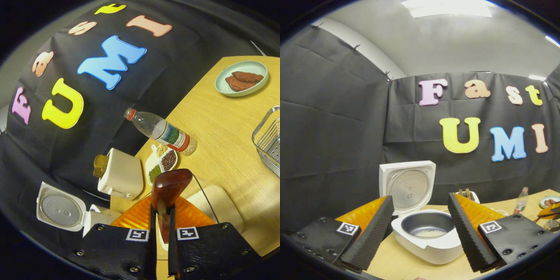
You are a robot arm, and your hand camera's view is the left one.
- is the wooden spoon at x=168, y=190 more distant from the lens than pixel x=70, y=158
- No
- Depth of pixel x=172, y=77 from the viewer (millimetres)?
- About 588 mm
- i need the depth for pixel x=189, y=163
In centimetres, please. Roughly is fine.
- About 32 cm
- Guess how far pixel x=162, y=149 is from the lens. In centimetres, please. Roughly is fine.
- About 46 cm
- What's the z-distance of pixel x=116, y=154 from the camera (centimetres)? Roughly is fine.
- About 51 cm
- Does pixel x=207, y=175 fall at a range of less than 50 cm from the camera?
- Yes
